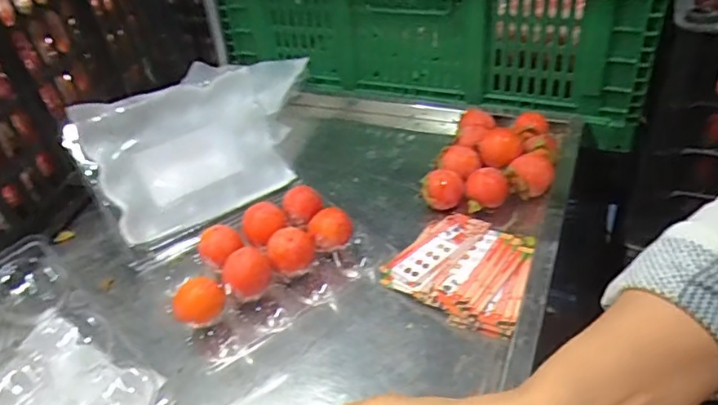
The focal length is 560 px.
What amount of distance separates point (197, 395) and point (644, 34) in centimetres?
58.9

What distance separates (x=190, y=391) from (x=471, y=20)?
0.55m

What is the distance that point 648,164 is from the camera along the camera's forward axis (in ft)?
2.13

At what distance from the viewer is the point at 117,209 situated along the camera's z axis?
531 mm

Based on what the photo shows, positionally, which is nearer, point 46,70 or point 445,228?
point 445,228

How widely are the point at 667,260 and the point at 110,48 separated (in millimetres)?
684

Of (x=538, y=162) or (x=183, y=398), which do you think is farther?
(x=538, y=162)

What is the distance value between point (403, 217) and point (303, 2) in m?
0.36

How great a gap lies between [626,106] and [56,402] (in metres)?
0.66

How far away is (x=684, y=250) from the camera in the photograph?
1.063 feet

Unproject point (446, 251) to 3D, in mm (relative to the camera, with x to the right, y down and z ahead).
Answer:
(83, 47, 527)

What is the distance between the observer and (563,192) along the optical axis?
0.69m

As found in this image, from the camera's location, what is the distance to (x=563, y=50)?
69.1 centimetres

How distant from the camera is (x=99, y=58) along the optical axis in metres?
0.71

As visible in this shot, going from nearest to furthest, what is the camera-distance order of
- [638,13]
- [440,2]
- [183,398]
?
[183,398], [638,13], [440,2]

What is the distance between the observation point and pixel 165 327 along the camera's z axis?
0.49 meters

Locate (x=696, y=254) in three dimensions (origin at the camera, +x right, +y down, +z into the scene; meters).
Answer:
(0.193, 0.030, 0.318)

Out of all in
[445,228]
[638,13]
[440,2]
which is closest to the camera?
[445,228]

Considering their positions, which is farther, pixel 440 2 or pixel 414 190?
pixel 440 2

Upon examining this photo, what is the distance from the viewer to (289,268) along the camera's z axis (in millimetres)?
504

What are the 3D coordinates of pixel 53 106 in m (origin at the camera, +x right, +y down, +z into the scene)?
(-0.344, -0.108, 0.626)

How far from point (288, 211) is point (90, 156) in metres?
0.20

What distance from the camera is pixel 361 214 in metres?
0.61
